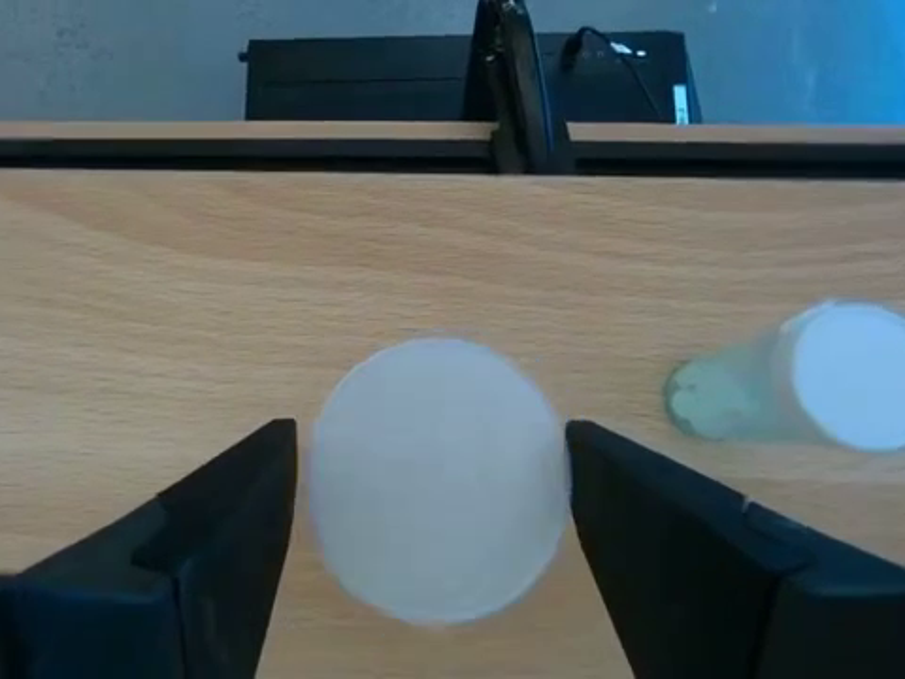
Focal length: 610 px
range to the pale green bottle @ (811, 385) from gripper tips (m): 0.07
